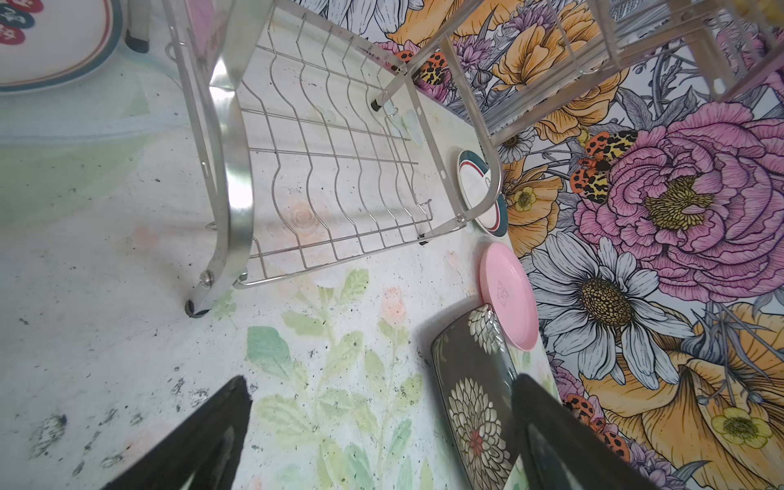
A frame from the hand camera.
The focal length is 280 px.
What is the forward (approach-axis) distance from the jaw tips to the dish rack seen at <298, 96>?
32.8 cm.
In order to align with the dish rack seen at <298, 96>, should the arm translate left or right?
Should be left.
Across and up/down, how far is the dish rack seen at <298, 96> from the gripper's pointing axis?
It's 10.9 cm to the left and 8.0 cm up.
